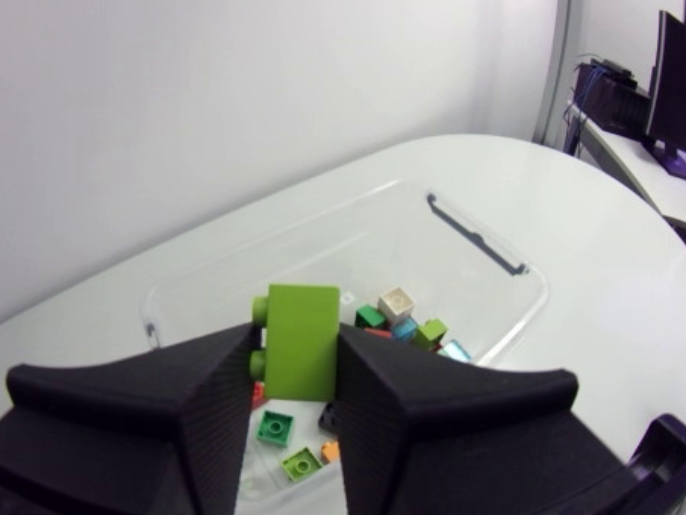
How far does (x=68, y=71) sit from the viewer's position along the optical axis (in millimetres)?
281

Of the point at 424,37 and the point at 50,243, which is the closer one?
the point at 50,243

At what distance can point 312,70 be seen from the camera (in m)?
0.53

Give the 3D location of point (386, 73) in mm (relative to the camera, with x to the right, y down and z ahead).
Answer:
(102, -375, 634)

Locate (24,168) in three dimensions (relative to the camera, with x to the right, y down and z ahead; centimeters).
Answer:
(-42.6, -11.7, 30.4)

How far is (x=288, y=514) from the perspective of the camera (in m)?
0.26

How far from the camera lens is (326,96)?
57.9 centimetres

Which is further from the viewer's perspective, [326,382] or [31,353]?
[31,353]

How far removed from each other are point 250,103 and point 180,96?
11.8 cm

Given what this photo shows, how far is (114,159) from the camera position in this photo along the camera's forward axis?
0.40m

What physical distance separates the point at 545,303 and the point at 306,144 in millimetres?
511

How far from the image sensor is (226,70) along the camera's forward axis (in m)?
0.43

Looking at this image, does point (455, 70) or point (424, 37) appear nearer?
point (424, 37)

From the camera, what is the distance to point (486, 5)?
0.70 metres

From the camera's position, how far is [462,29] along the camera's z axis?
69.5cm

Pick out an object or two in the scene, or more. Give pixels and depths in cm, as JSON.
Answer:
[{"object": "lime-green rectangular duplo brick", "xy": [302, 338], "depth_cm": 10.2}]

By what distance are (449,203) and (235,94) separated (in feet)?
1.19

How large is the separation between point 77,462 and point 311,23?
0.60 m
